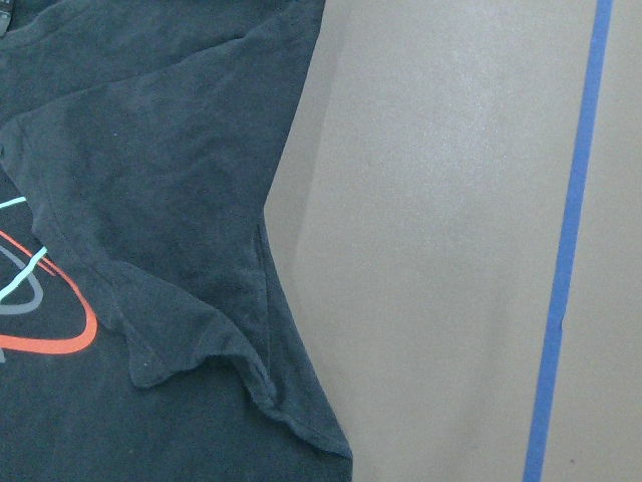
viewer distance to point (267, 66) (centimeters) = 30.1
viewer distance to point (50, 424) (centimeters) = 26.6
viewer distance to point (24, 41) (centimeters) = 30.7
